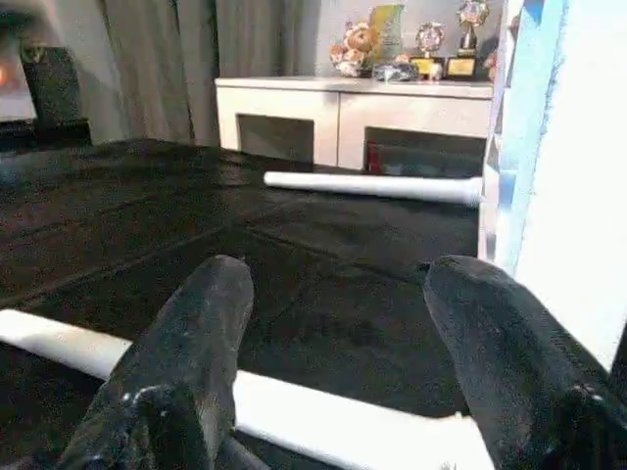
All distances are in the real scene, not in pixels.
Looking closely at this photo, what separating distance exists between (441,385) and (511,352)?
23.0cm

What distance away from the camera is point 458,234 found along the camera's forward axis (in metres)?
0.493

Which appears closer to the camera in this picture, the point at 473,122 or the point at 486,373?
the point at 486,373

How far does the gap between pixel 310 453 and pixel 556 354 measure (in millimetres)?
174

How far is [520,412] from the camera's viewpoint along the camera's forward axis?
6.6 centimetres

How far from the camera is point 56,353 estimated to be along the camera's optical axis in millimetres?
282

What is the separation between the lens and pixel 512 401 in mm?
68

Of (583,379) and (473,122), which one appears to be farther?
(473,122)

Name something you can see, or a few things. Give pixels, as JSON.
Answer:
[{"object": "leg", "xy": [342, 421]}]

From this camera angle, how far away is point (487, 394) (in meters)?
0.076

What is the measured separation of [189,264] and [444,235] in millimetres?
312

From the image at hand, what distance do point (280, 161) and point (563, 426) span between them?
816 mm

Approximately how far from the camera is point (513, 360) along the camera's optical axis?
0.227 feet

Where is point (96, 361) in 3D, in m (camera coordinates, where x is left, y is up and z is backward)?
(0.151, -0.086, -0.266)

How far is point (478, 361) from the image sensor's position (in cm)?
7.9

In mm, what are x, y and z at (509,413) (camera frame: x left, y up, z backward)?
(-35, -32, -69)

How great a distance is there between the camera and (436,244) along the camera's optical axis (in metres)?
0.469
